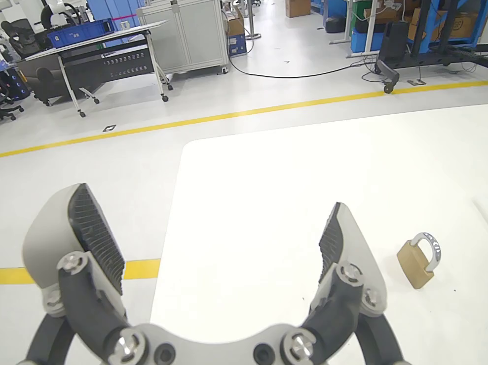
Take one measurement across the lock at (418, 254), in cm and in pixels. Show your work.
Physical span ≈ 4.3 cm
Edges: (409, 240), (433, 276)
Span in the image = √((433 − 409)² + (276 − 240)²) = 43 px
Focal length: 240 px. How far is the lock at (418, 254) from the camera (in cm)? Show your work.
Distance = focal length × physical span ÷ span in the image = 240 × 4.3 ÷ 43 = 24.0 cm
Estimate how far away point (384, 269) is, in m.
0.275
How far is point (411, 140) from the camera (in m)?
0.422
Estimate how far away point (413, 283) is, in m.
0.253
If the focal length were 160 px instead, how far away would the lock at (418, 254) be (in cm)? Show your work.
Distance = focal length × physical span ÷ span in the image = 160 × 4.3 ÷ 43 = 16.0 cm
